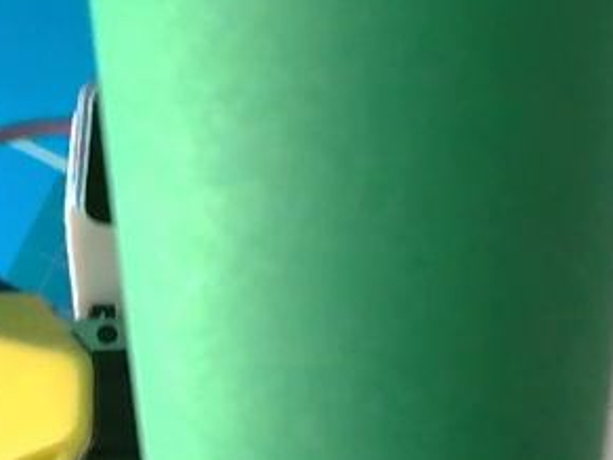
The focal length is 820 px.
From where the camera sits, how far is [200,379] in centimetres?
4.6

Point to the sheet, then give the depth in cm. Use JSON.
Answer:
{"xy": [376, 179], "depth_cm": 4.1}

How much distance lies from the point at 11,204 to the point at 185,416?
718 millimetres

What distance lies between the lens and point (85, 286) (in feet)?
0.825

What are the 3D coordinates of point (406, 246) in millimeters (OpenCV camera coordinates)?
(5, 1, 42)

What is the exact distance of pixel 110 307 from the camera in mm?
250

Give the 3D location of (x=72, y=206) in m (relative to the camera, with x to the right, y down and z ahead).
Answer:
(-0.071, -0.007, 0.256)

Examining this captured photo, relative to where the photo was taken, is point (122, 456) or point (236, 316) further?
point (122, 456)

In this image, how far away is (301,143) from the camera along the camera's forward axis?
4.1cm

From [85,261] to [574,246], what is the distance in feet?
0.734

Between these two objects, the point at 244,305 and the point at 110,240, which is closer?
the point at 244,305

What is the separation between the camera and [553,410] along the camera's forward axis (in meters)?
0.046

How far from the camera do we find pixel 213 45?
0.137 feet

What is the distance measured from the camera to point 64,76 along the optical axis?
2.387 ft

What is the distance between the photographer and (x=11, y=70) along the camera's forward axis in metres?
0.715

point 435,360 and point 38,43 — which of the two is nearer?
point 435,360

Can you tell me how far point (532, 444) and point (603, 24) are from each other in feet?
0.076

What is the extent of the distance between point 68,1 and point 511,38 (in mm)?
744
